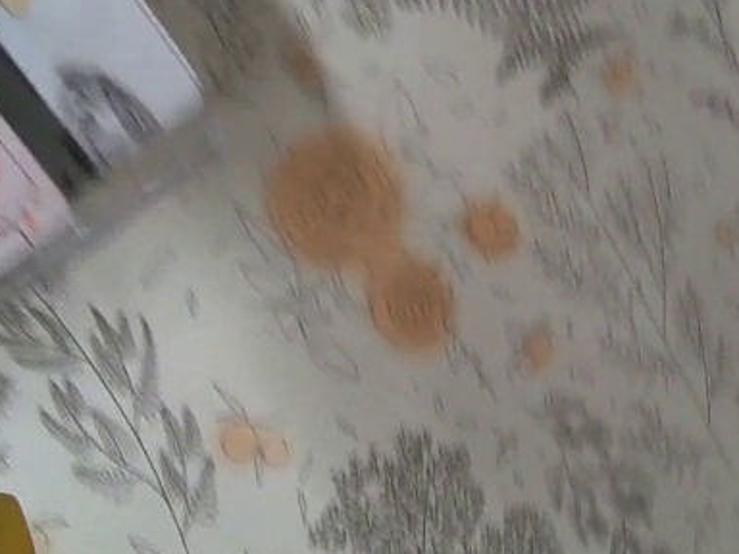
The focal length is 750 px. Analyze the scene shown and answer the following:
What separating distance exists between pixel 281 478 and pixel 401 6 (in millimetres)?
154

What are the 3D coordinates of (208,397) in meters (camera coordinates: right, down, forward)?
(-0.046, 0.035, 0.221)

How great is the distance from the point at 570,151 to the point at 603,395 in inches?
3.53

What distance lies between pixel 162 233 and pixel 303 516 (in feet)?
0.311

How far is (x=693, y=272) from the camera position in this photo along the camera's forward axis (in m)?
0.289

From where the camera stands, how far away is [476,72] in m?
0.253

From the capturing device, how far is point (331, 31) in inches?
9.21

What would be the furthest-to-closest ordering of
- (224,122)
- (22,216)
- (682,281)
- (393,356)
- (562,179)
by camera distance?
(682,281), (562,179), (393,356), (224,122), (22,216)

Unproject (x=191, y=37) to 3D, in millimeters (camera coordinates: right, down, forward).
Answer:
(-52, -70, 218)

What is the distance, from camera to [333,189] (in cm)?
23.5

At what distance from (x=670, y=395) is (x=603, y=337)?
0.039m

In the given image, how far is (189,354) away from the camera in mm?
219

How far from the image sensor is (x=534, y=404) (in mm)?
262

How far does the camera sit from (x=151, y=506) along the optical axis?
0.216 metres

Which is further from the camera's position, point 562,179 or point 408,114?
point 562,179

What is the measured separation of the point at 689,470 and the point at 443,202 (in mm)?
146

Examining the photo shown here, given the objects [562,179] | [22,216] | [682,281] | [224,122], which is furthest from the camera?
[682,281]

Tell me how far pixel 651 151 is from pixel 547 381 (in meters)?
0.097

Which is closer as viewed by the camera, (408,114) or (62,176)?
(62,176)

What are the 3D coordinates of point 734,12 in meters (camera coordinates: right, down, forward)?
(0.150, -0.109, 0.297)

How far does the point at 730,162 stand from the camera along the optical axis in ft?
0.970

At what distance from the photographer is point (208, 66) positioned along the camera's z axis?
0.722 ft

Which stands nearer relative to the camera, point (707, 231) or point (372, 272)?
point (372, 272)
